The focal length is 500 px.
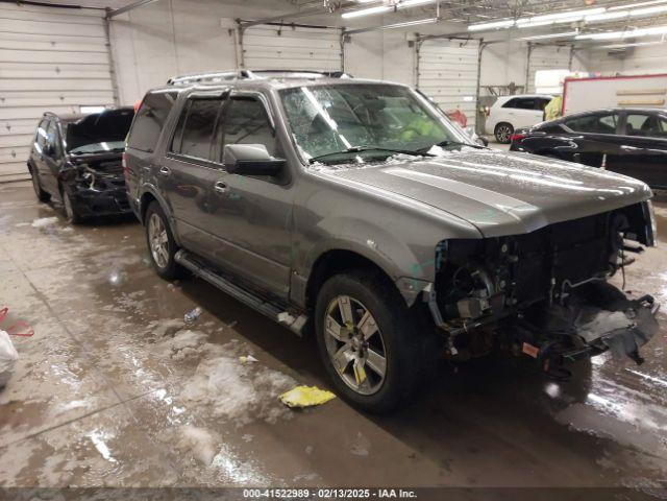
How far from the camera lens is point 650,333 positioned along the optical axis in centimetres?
261

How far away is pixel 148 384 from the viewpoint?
322 cm

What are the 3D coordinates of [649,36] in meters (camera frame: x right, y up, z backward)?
(15.64, 10.59, -24.50)

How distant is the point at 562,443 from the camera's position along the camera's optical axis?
2557 mm

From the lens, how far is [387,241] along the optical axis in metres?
2.36

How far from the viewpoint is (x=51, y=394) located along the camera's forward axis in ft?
10.3

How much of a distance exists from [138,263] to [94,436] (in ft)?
10.7

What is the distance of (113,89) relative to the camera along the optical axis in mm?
13297

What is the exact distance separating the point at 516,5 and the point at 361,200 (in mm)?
16255

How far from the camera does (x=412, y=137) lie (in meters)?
3.52

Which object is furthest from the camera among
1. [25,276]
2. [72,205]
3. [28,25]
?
[28,25]

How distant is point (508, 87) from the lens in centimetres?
2200

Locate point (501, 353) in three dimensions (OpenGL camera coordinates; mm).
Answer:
(1171, -714, -3449)

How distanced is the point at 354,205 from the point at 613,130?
7316 millimetres

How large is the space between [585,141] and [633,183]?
6270 millimetres

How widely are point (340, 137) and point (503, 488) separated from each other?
7.08 feet

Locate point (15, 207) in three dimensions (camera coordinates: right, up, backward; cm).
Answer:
(-591, 80, -920)

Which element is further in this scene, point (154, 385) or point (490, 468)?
point (154, 385)

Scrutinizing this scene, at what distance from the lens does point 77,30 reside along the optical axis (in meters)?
12.5

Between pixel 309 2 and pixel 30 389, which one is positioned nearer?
pixel 30 389

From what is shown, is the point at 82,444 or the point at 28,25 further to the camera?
the point at 28,25

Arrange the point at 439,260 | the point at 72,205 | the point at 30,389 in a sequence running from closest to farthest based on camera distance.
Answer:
the point at 439,260, the point at 30,389, the point at 72,205

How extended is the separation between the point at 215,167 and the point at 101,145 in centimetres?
484
